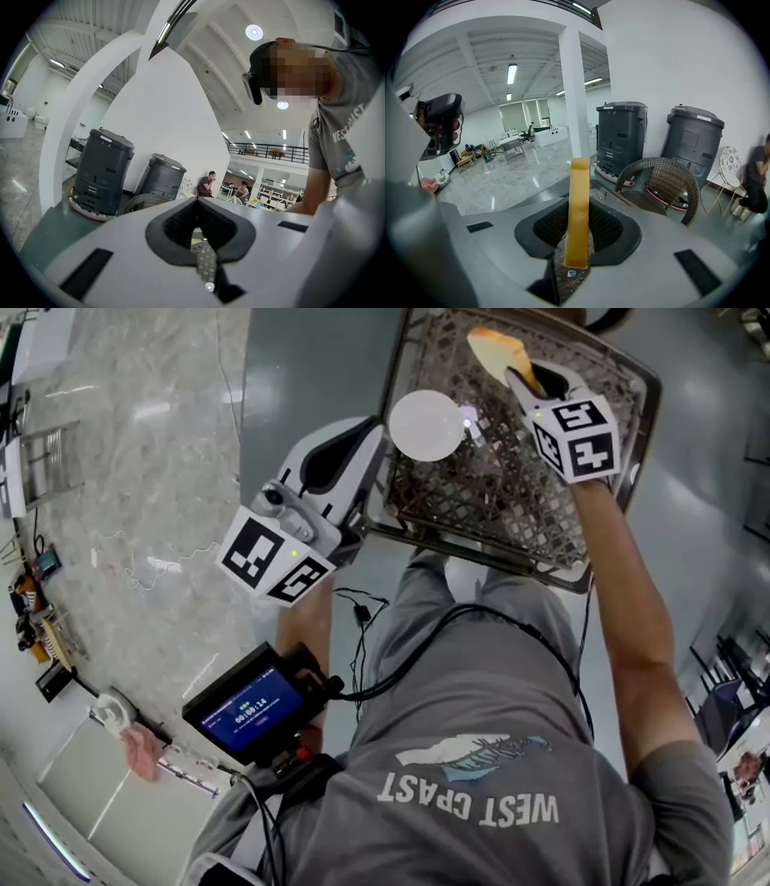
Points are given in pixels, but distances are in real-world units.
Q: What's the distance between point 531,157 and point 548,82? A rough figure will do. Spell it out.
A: three hundred thirty-one centimetres
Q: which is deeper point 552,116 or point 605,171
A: point 552,116
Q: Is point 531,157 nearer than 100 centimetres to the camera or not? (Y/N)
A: N
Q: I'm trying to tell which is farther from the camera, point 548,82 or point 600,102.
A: point 600,102
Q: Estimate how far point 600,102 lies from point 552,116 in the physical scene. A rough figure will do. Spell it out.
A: three hundred four centimetres
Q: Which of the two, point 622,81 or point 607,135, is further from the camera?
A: point 622,81
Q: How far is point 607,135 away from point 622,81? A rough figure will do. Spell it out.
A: one hundred fifteen centimetres
